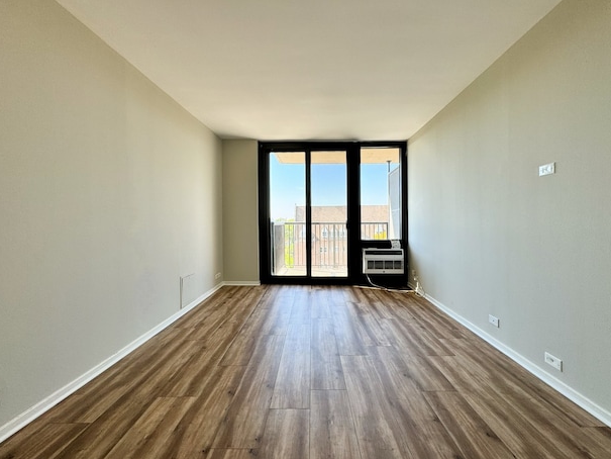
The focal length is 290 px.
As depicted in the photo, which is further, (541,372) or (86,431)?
(541,372)

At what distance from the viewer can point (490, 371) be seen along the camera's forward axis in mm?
2175

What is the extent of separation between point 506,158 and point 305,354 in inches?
93.1

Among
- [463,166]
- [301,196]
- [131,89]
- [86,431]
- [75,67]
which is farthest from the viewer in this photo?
[301,196]

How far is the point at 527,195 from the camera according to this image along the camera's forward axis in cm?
219

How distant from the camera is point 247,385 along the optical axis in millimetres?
2037

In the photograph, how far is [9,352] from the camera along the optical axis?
1606 mm

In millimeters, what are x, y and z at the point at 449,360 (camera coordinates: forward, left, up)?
(2362, -1164, -1051)

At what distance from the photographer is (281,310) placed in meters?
3.75

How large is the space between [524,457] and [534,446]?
0.40 ft

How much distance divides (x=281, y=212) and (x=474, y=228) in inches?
130

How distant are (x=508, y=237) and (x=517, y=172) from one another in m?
0.53

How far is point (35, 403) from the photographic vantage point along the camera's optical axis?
1.74 metres

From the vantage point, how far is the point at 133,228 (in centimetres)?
269

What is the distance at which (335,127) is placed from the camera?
438cm

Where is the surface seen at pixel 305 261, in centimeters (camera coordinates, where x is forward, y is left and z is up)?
(546, 0, -59)

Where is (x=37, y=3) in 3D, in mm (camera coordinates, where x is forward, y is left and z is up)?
(1765, 1593, 1345)

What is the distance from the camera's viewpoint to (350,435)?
1.54 meters

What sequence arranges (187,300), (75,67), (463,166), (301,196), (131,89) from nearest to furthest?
(75,67), (131,89), (463,166), (187,300), (301,196)

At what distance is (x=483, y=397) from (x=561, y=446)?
17.0 inches

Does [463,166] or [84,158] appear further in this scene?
[463,166]

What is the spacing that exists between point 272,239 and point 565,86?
4.37 meters

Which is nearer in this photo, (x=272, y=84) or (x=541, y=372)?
(x=541, y=372)
